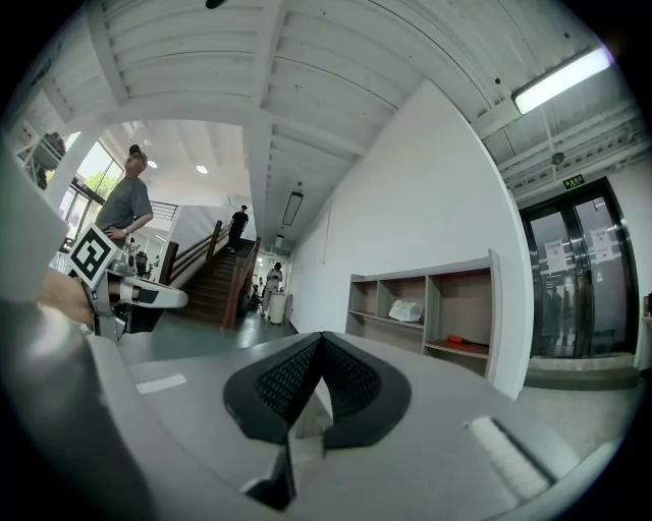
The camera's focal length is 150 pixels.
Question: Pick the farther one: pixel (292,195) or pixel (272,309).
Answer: pixel (272,309)

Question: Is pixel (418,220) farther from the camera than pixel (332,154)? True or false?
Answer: false

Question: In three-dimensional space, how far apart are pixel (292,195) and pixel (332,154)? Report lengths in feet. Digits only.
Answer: 2.7

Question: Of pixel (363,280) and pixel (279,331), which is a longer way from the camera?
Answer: pixel (279,331)

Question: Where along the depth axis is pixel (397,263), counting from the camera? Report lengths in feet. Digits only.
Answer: 2.9

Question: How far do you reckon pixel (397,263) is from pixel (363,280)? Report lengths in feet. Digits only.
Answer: 0.9

